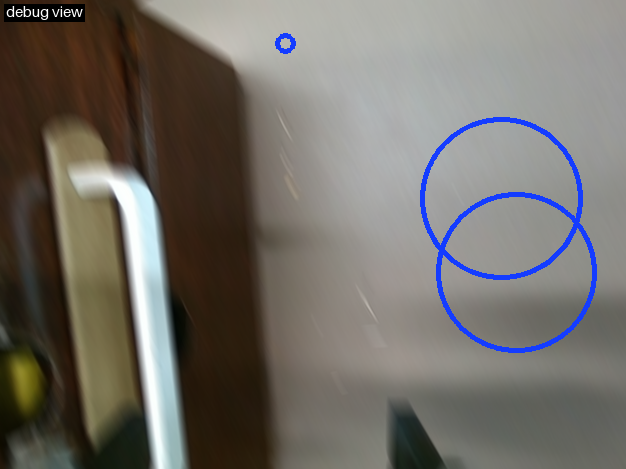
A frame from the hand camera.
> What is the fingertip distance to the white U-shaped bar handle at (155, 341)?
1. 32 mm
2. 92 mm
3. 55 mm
3. 55 mm
